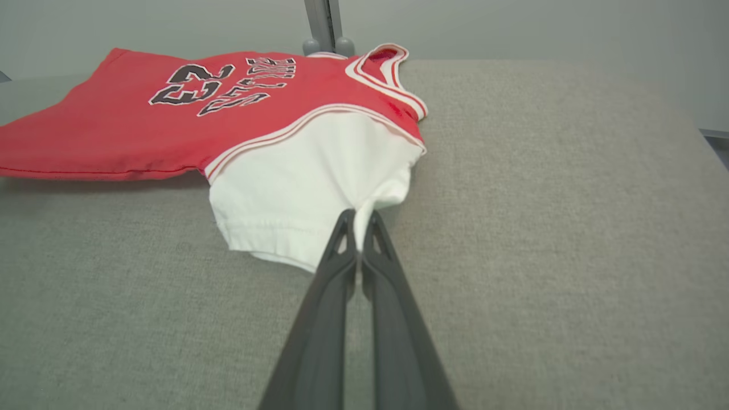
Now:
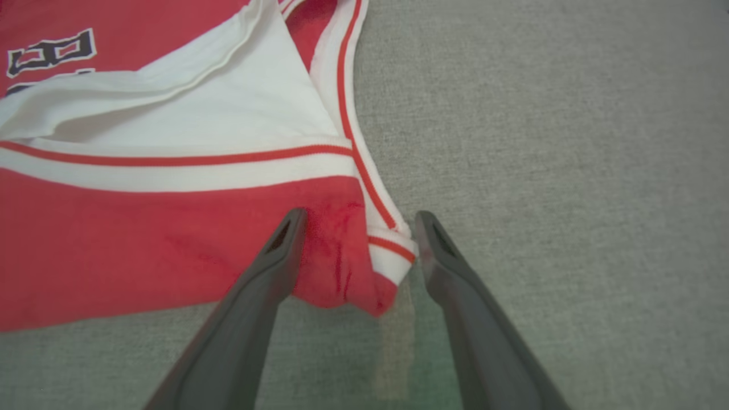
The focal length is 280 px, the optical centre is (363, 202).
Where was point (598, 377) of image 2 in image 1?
[554, 397]
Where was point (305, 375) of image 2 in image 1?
[356, 354]
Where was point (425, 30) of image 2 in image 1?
[458, 148]
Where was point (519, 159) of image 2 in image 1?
[512, 241]
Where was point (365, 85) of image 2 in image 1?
[415, 180]
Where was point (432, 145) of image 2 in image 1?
[454, 224]
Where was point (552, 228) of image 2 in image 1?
[530, 290]
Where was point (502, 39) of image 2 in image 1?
[511, 159]
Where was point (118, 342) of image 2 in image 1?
[246, 313]
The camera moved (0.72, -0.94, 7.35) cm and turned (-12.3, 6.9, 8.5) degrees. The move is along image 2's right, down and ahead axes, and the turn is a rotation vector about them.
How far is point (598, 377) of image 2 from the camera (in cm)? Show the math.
Same point in image 1: (554, 397)
Lens distortion: too large to triangulate
Depth ≈ 9.9 cm
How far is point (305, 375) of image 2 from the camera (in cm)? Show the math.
Same point in image 1: (356, 354)
Lens distortion: small
Without the rotation = (356, 354) rotated by (12.3, -6.9, -8.5) degrees = (341, 286)
Parallax in y = 286 - 375 = -89 px
Pixels from centre = 286 - 202 = 84 px
Depth = (focal length × move down - pixels from centre × move ahead) / parallax = (280 × (-0.94) - 84 × 7.35) / (-89) = (-263.2 - 617.4) / (-89) = -880.6 / (-89) = 9.9 cm
